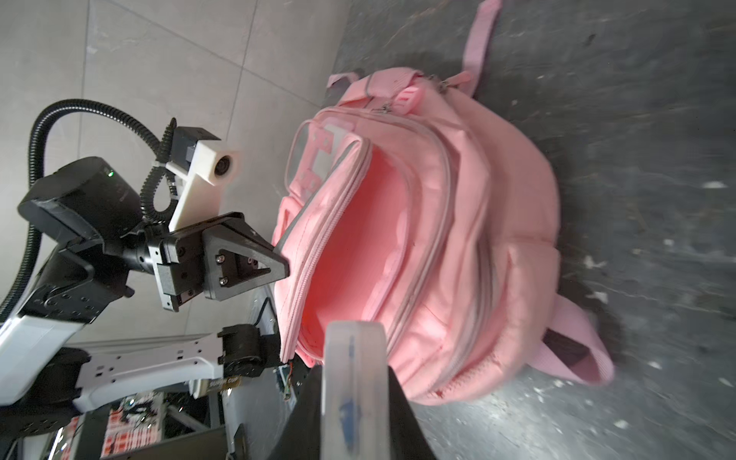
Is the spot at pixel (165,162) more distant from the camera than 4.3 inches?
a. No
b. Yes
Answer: b
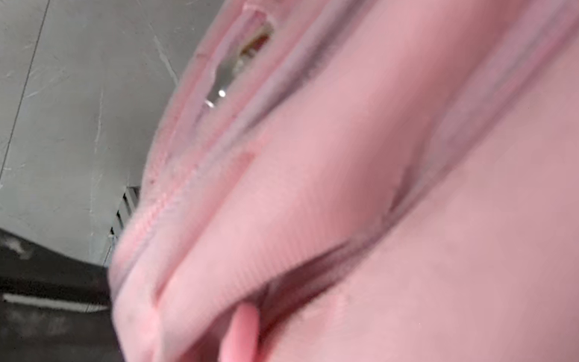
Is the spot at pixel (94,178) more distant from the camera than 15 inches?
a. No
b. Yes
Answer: b
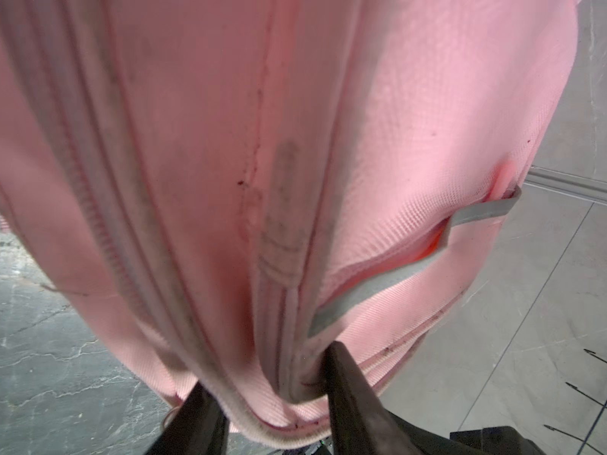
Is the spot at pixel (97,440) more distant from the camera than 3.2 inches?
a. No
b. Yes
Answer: b
